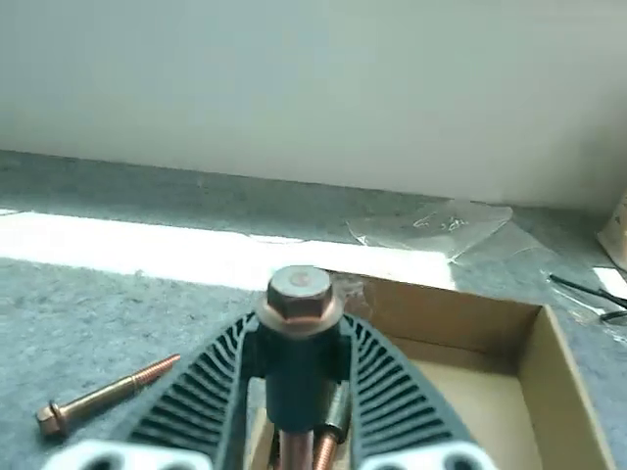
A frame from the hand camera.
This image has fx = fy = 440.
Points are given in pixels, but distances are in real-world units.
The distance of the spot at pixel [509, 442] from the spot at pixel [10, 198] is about 439 millimeters.
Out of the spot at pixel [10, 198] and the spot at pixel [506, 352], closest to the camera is the spot at pixel [506, 352].
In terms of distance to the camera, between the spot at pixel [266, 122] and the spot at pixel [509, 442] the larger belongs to the spot at pixel [266, 122].
